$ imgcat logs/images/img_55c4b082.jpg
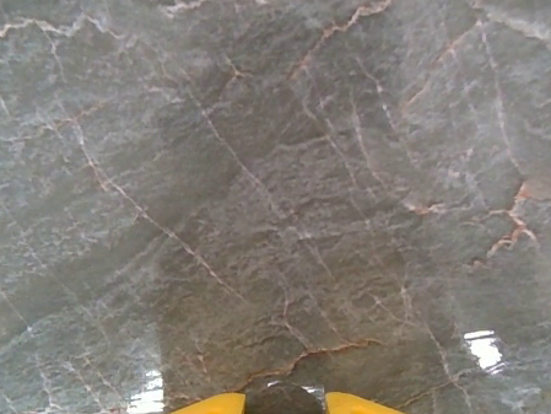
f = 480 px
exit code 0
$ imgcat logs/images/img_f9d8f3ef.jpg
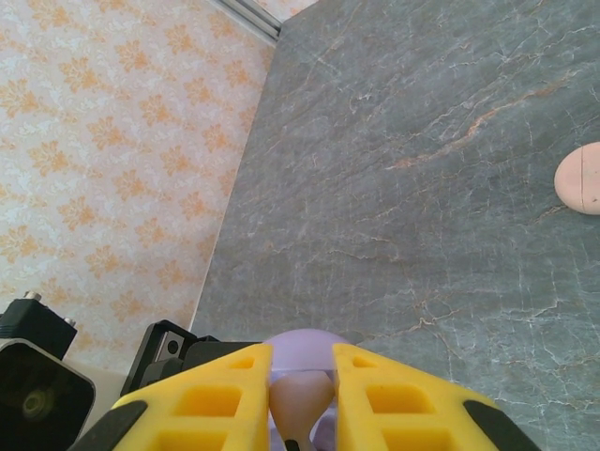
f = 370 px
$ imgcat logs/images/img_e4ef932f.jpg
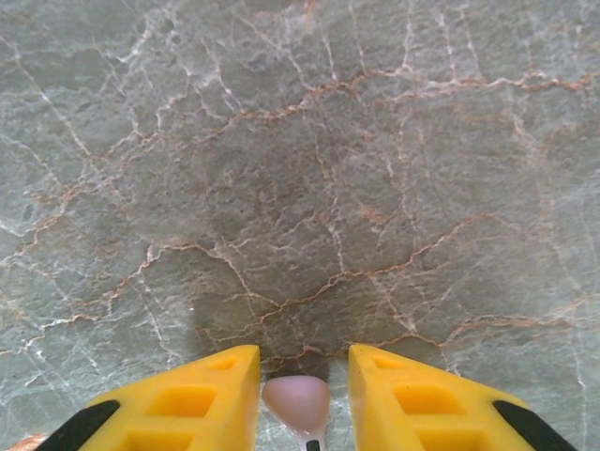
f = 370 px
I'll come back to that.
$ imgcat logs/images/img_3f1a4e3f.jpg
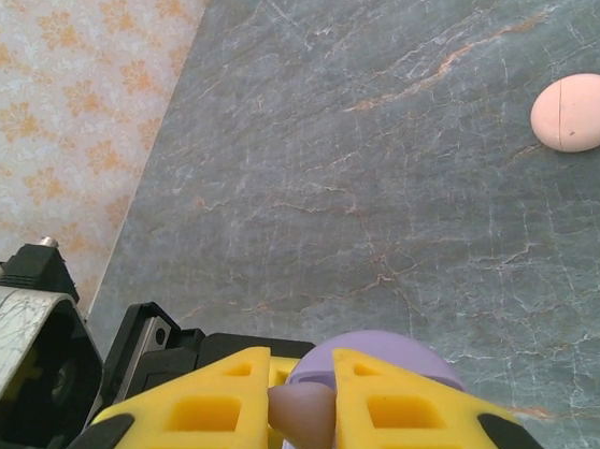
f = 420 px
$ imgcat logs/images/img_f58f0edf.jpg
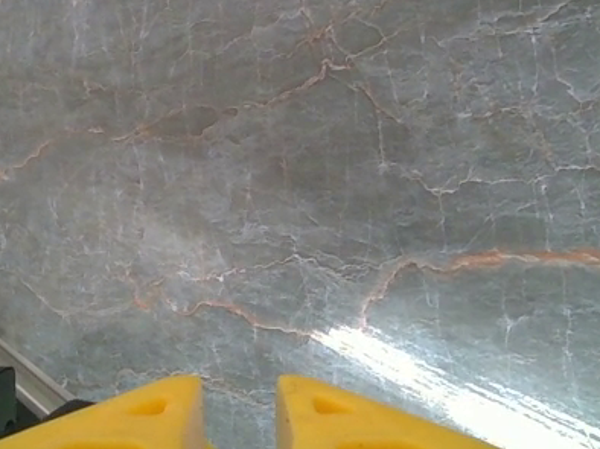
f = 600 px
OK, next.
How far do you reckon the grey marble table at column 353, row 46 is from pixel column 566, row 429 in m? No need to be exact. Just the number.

0.17

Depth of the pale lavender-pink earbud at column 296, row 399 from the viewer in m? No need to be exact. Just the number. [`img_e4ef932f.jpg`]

0.09

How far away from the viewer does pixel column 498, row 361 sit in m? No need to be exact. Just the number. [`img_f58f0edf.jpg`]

0.24

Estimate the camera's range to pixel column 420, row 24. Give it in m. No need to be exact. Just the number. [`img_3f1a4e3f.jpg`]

0.37

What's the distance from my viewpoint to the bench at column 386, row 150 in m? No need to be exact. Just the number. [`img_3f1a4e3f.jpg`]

0.35

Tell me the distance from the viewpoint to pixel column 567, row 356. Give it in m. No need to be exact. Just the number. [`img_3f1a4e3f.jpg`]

0.23

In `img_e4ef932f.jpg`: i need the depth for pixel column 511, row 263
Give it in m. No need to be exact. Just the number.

0.08

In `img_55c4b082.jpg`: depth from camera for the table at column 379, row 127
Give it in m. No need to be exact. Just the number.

0.08

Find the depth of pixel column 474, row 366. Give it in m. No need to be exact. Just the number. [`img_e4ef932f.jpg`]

0.09

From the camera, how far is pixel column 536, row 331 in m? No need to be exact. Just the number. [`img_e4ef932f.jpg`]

0.09

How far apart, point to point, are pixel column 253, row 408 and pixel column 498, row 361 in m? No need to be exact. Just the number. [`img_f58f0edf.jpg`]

0.13

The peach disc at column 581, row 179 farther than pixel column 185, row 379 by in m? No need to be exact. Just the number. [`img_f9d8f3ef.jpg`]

0.17

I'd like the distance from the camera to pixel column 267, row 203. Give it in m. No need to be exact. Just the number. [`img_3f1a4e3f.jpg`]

0.43

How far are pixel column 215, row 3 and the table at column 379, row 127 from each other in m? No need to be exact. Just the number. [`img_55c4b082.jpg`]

0.03

